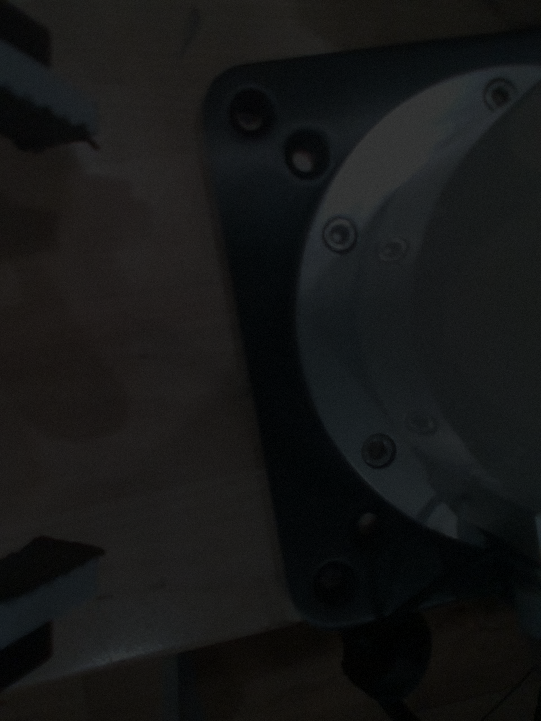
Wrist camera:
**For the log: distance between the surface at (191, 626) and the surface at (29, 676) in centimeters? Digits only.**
4.2

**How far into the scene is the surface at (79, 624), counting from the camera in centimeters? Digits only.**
17.7

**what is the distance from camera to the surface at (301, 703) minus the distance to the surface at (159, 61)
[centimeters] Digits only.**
74.7

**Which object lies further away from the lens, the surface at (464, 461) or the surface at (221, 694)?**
surface at (221, 694)

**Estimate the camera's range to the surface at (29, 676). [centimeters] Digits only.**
17.5

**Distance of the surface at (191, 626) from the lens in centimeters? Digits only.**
18.1

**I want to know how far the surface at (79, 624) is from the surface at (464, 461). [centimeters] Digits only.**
11.9

